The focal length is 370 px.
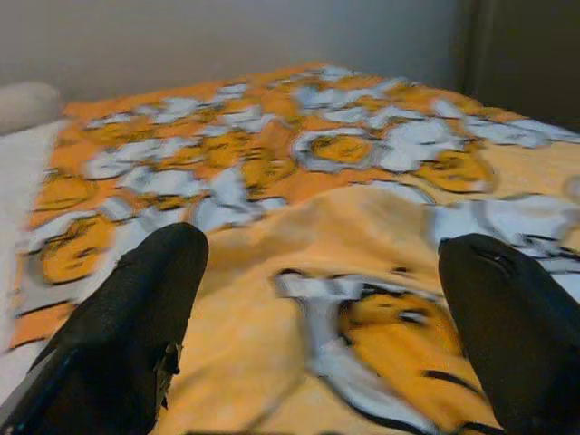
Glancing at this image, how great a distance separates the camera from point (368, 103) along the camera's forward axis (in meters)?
0.85

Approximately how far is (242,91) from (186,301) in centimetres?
103.9

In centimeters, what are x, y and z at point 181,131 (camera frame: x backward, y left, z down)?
(-81.4, 24.7, -19.0)

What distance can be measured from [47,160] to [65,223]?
32.6cm

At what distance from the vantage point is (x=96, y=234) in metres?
0.49

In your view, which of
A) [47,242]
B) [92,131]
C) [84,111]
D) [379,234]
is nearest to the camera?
[379,234]

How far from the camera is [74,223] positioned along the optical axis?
1.721 ft

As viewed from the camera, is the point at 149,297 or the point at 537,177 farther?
the point at 537,177

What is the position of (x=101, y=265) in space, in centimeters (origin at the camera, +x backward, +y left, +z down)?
(-41.9, 21.8, 5.5)

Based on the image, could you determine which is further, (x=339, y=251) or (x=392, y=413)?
(x=339, y=251)

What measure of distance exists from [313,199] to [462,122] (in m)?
0.45

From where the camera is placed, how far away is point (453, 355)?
0.27m

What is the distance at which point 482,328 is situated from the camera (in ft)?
0.26

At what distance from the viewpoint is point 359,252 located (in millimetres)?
372

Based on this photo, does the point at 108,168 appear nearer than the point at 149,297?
No

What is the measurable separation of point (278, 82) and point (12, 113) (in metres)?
0.71

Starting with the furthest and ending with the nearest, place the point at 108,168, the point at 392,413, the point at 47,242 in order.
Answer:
the point at 108,168
the point at 47,242
the point at 392,413

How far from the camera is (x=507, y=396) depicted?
2.86 inches

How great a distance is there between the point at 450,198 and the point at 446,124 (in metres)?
0.27

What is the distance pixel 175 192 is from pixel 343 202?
11.53 inches

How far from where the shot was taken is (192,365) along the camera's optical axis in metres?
0.26

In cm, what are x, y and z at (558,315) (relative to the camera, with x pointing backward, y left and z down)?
(-6.4, -4.6, 1.7)

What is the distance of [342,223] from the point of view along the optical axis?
384mm
